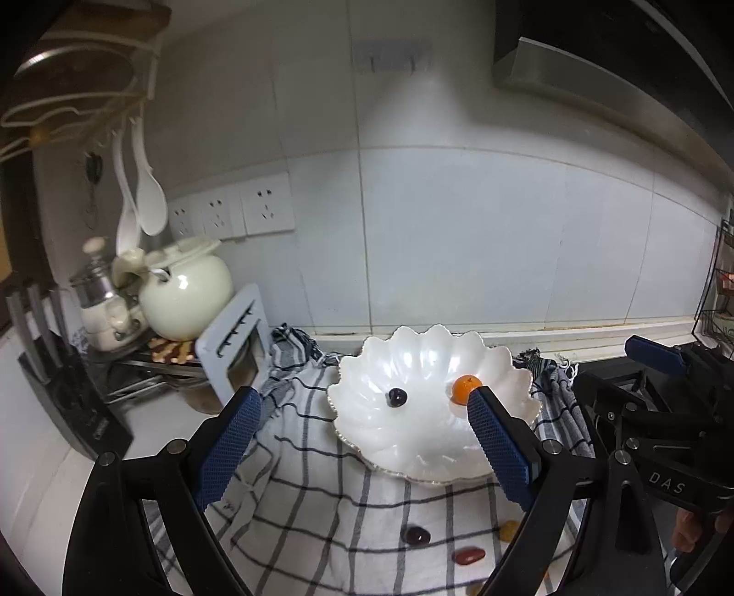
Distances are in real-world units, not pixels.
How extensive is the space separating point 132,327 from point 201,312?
0.167m

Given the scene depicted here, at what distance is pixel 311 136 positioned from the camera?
1.134 ft

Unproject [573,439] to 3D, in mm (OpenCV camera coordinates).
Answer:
(283, 174, 274)

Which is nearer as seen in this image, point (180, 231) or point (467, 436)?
point (467, 436)

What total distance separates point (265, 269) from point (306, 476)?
33.4cm

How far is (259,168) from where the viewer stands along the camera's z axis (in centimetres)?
37.1

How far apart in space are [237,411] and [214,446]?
0.021 m

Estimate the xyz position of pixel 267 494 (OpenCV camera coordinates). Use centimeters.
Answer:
(-12.1, 23.0, 28.5)

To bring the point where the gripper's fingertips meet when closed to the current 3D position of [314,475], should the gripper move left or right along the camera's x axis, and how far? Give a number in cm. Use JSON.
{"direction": "left", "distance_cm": 6.3}

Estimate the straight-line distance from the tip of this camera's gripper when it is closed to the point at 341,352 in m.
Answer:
0.383

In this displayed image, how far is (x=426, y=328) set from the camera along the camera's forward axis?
1.618 ft

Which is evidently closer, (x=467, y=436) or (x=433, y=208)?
(x=467, y=436)

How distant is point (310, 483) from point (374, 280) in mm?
319

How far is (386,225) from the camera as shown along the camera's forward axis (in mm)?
408

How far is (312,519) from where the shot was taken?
0.847 ft

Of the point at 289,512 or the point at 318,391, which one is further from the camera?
the point at 318,391

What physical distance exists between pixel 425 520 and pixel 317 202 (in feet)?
1.470

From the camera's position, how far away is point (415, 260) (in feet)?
1.419

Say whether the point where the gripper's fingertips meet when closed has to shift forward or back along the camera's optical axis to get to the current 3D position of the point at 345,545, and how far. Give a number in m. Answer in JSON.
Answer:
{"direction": "forward", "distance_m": 0.096}

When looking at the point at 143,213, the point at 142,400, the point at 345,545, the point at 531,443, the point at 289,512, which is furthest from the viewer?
the point at 142,400

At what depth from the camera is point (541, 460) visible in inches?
2.46

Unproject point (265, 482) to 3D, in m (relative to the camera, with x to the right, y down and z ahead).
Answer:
(-0.125, 0.218, 0.296)

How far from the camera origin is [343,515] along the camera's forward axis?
0.860 feet

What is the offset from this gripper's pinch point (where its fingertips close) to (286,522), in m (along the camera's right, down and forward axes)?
(-0.091, 0.212, 0.122)

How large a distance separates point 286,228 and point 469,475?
0.419 metres

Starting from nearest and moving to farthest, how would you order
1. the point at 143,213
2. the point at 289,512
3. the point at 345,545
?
the point at 345,545
the point at 289,512
the point at 143,213

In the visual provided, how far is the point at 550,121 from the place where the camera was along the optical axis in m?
0.287
